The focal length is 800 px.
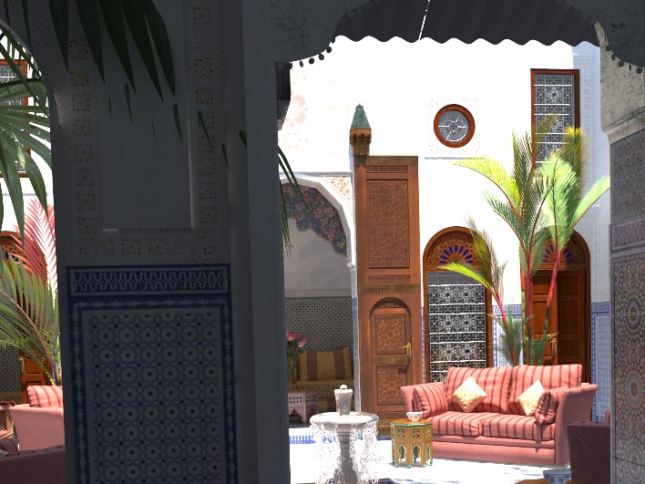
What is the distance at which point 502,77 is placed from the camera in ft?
24.8

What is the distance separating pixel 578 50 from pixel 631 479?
6.00m

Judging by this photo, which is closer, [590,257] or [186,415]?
[186,415]

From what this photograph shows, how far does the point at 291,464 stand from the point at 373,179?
2688 mm

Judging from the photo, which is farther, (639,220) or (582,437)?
(582,437)

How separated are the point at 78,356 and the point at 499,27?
2078 mm

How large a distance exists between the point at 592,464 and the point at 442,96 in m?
4.60

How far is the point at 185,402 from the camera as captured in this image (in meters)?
2.35

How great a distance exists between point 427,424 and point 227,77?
372cm

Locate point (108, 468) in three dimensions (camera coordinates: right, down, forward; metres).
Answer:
(-0.63, 0.66, 2.29)

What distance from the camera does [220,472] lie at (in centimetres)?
233

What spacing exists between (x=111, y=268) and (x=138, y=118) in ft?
1.45

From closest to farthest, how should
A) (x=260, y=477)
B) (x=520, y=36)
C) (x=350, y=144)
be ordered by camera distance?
1. (x=260, y=477)
2. (x=520, y=36)
3. (x=350, y=144)

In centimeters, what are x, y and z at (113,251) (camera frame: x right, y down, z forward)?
(-61, 3, 237)

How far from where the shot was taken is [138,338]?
235cm

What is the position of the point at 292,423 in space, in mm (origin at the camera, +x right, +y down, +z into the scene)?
(-299, 1806, 7836)

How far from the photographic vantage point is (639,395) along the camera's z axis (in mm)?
2358

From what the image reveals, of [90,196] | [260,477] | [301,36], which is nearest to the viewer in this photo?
[260,477]

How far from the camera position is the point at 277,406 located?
2.10 meters

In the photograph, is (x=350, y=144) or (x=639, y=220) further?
(x=350, y=144)

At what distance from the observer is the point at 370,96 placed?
7361 mm

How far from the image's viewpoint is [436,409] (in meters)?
6.04

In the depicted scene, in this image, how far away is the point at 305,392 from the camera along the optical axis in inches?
305
